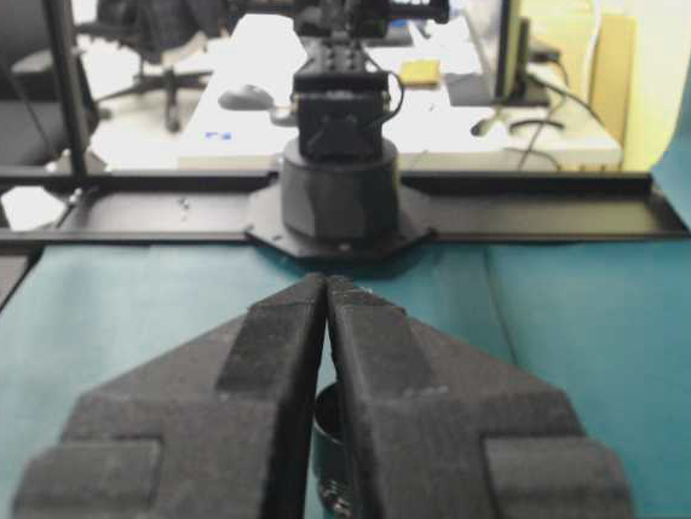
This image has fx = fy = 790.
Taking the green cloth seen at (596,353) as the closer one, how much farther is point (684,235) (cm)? 17.3
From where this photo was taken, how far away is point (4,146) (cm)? 167.4
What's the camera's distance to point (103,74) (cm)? 366.4
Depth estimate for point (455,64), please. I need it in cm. 137.4
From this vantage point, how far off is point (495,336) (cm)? 60.6
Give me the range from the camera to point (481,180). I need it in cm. 85.0
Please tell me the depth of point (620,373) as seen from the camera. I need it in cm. 57.1
